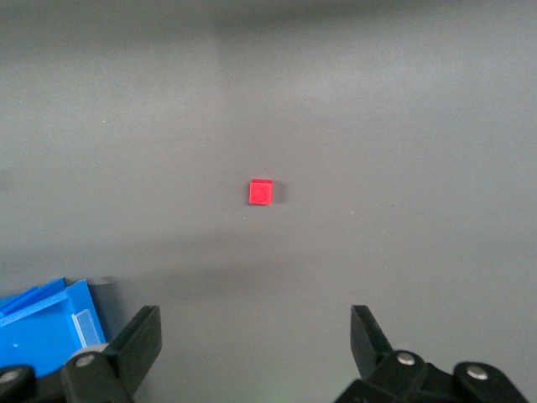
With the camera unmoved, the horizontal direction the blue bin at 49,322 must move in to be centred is right.
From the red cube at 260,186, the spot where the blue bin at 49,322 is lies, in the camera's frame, 0.413 metres left, 0.260 metres down and 0.075 metres forward.
